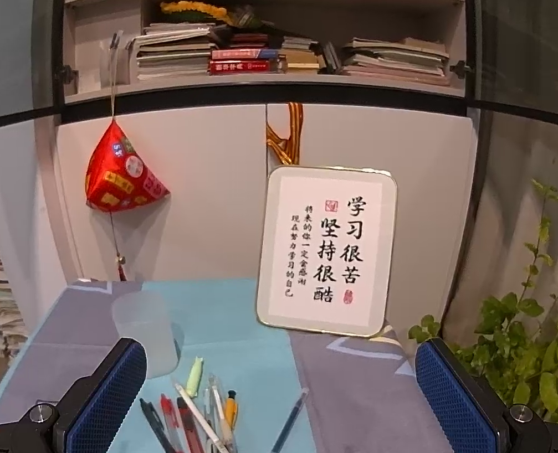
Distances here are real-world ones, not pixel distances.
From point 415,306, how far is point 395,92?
60.7 centimetres

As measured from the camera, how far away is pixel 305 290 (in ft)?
1.601

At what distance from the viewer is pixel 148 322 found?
362 millimetres

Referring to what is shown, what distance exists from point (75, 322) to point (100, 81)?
22.01 inches

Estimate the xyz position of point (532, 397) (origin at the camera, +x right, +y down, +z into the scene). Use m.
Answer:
(0.514, 0.339, 0.484)

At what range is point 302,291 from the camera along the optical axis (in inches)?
19.24

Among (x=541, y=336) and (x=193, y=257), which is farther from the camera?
(x=193, y=257)

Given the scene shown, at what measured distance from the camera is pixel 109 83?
27.13 inches

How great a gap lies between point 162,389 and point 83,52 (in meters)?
0.816

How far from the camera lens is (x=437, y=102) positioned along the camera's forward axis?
0.746m

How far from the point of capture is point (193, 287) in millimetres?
598

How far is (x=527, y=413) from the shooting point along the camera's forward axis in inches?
2.34

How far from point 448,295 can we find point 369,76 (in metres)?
0.673

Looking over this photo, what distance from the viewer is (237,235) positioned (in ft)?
2.677

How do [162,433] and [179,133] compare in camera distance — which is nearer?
[162,433]

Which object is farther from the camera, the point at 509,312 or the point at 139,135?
the point at 139,135

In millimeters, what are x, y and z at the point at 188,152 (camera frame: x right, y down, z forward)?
(-203, -166, 733)

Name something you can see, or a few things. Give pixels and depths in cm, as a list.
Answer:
- frosted cup (145, 331): 36.4 cm
- framed sign (328, 251): 48.5 cm
